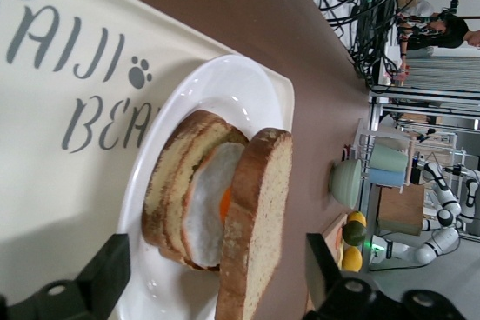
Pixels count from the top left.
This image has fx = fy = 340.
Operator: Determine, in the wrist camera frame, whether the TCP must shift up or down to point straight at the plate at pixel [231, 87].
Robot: up
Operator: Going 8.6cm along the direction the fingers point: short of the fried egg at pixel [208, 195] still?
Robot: no
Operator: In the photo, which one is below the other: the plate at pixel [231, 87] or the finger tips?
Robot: the finger tips
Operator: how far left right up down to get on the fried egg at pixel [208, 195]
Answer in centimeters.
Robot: 1.1cm left / 0.3cm up
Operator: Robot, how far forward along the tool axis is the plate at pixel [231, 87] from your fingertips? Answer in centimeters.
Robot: ~12.5cm
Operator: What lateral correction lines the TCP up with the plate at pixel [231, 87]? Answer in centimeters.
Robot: 0.4cm right
